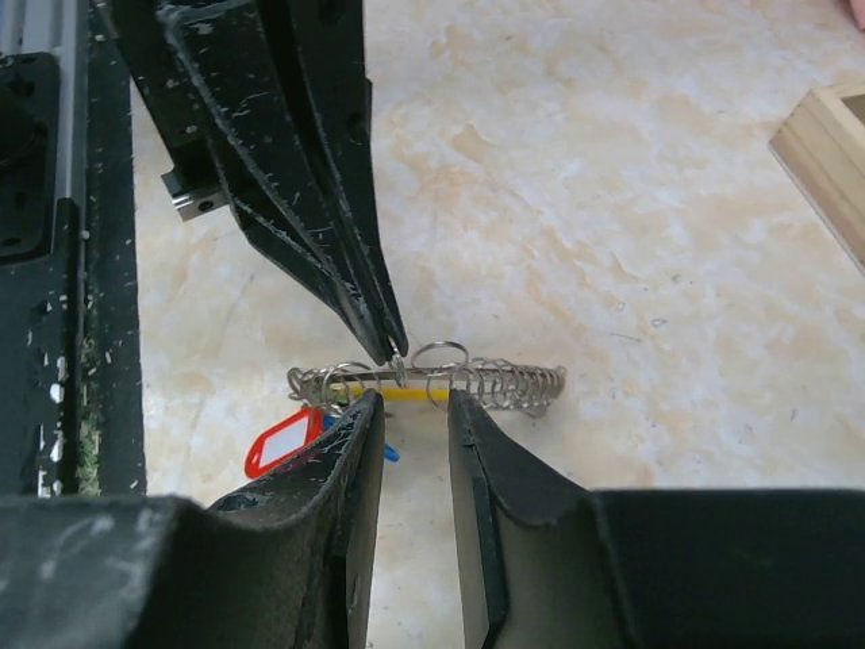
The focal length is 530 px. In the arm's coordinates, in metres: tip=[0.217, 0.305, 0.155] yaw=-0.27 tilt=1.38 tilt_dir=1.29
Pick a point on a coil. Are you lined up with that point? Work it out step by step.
Coil: pixel (343, 388)
Spot straight below the gripper: (407, 503)
Offset right in the picture ≈ -0.028 m
Offset up in the picture ≈ 0.030 m
Picture right, in the arm's axes = (cos(yaw), sin(yaw)) = (cos(-0.27), sin(-0.27)) = (0.964, -0.267)
Picture up, in the arm's axes = (-sin(yaw), cos(yaw)) = (0.267, 0.964)
Move = offset right × picture right + offset up × picture up = -0.028 × (0.964, -0.267) + 0.030 × (0.267, 0.964) = (-0.019, 0.036) m
Target = tip + move = (0.217, 0.305) + (-0.019, 0.036) = (0.198, 0.341) m
Length of the move = √((-0.019)² + 0.036²) = 0.041 m
Lined up (within 0.02 m)? 0.041 ≥ 0.02, so no
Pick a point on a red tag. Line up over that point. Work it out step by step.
Red tag: pixel (280, 442)
Spot straight below the gripper: (407, 503)
Offset right in the picture ≈ -0.054 m
Offset up in the picture ≈ 0.011 m
Picture right, in the arm's axes = (cos(yaw), sin(yaw)) = (cos(-0.27), sin(-0.27)) = (0.964, -0.267)
Picture up, in the arm's axes = (-sin(yaw), cos(yaw)) = (0.267, 0.964)
Move = offset right × picture right + offset up × picture up = -0.054 × (0.964, -0.267) + 0.011 × (0.267, 0.964) = (-0.049, 0.025) m
Target = tip + move = (0.217, 0.305) + (-0.049, 0.025) = (0.168, 0.330) m
Length of the move = √((-0.049)² + 0.025²) = 0.055 m
Lined up to begin with (within 0.02 m)? 0.055 ≥ 0.02, so no
